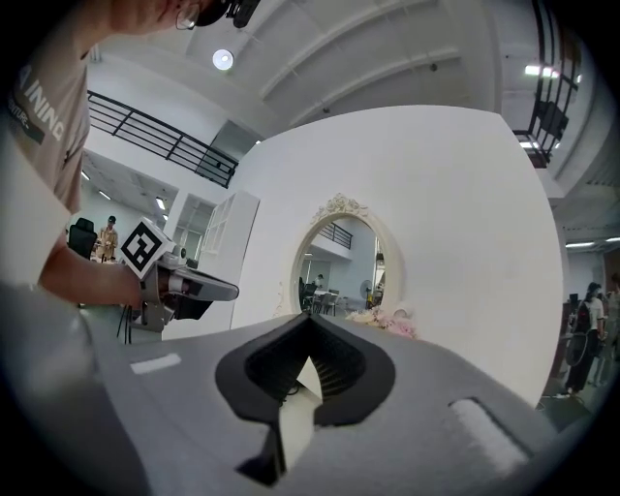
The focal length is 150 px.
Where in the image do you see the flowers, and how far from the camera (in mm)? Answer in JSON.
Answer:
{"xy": [393, 320], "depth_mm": 313}

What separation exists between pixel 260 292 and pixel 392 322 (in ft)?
2.742

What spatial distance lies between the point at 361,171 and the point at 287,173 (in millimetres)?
721

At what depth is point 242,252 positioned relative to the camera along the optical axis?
1.267 meters

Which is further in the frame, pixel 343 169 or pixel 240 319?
pixel 240 319

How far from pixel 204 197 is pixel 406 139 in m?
3.359

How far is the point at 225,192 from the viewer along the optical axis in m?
2.873

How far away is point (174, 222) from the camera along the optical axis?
216.2 cm

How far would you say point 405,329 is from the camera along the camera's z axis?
285 millimetres

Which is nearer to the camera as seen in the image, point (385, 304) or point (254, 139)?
point (385, 304)

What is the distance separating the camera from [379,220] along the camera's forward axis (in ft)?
1.652

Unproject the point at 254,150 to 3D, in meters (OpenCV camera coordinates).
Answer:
(-1.076, -1.799, 2.421)

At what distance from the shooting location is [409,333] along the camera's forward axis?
0.896ft

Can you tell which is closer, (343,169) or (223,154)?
(343,169)

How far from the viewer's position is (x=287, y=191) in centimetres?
106.2

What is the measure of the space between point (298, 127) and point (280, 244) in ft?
4.725

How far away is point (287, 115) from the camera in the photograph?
3438 mm

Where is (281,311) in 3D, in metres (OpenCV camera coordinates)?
(-0.150, 0.341, 0.706)
